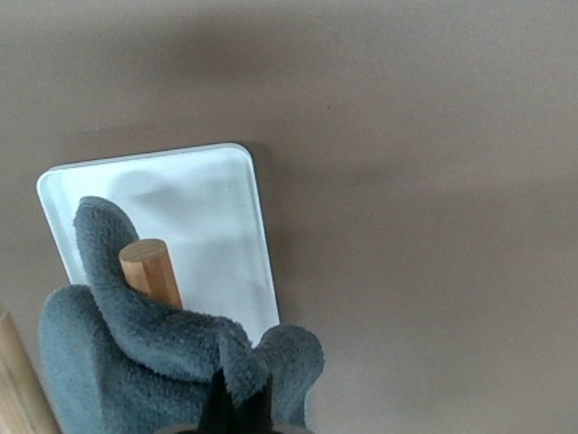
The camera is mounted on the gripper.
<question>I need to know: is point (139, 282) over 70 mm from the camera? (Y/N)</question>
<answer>Y</answer>
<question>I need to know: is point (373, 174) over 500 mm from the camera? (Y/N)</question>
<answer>N</answer>
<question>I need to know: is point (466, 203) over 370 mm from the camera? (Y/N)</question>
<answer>N</answer>
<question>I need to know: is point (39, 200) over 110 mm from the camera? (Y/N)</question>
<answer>Y</answer>
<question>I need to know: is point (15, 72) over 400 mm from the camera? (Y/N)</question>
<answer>N</answer>
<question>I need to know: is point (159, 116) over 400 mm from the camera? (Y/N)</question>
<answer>N</answer>
